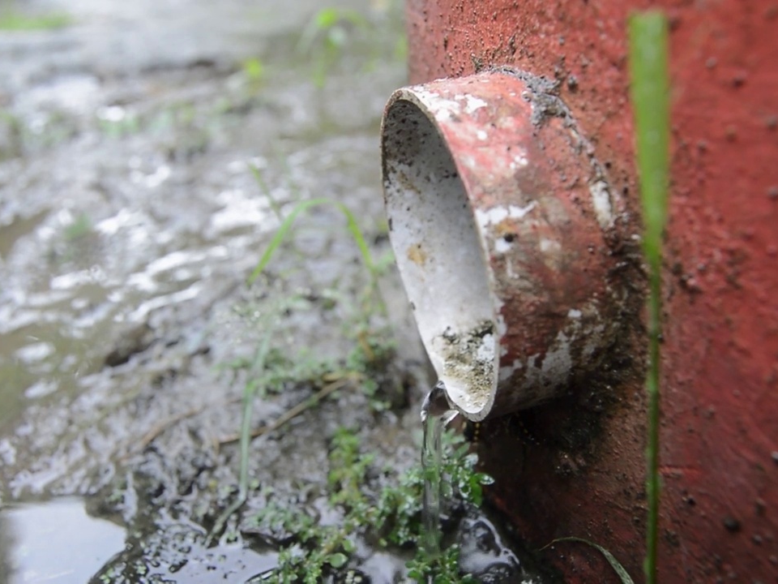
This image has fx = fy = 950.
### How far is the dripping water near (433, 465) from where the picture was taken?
28.3 cm

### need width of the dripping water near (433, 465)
0.6 cm

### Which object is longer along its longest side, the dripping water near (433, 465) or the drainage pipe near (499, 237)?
The drainage pipe

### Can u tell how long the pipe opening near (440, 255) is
9.4 cm

